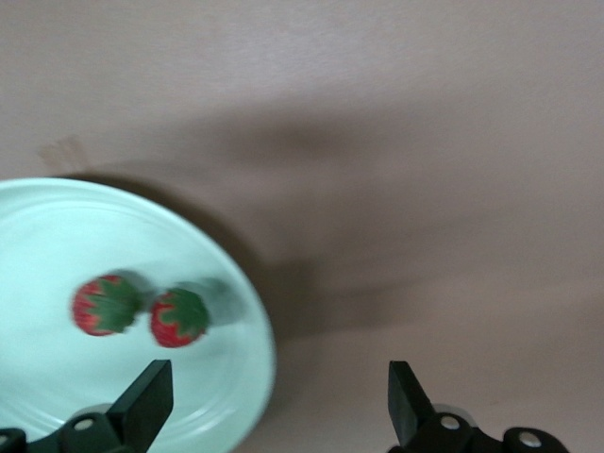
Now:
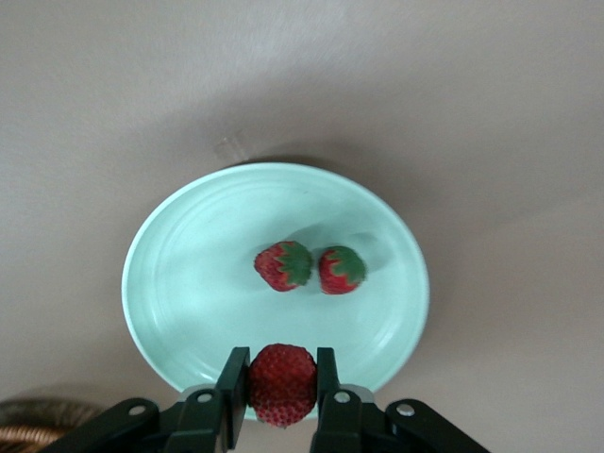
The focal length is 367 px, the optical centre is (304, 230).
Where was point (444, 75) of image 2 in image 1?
[323, 116]
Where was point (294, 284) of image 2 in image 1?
[110, 330]
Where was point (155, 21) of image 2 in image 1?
out of view
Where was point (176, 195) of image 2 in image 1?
out of view
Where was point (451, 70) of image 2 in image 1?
[332, 111]
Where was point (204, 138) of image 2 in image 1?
[27, 135]
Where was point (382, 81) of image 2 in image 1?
[251, 109]
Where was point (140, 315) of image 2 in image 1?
out of view
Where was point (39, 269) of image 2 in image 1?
out of view
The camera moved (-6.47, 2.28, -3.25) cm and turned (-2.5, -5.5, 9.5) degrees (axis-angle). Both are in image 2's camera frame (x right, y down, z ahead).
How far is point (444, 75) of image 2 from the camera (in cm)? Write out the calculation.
In image 1: (323, 116)
Lens distortion: small
With the camera's turn undone = (323, 116) rotated by (2.5, 5.5, -9.5) degrees = (338, 93)
Parallax in x = 338 - 444 = -106 px
Pixels from centre = 338 - 304 = 34 px
Depth = (focal length * move right - pixels from centre * move ahead) / parallax = (367 * (-6.47) - 34 * (-3.25)) / (-106) = (-2374.49 - (-110.5)) / (-106) = -2263.99 / (-106) = 21.4 cm
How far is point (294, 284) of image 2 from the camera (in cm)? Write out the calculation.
In image 1: (110, 330)
Lens distortion: small
With the camera's turn undone = (110, 330) rotated by (2.5, 5.5, -9.5) degrees = (171, 335)
Parallax in x = 171 - 294 = -123 px
Pixels from centre = 171 - 304 = -133 px
Depth = (focal length * move right - pixels from centre * move ahead) / parallax = (367 * (-6.47) - (-133) * (-3.25)) / (-123) = (-2374.49 - 432.25) / (-123) = -2806.74 / (-123) = 22.8 cm
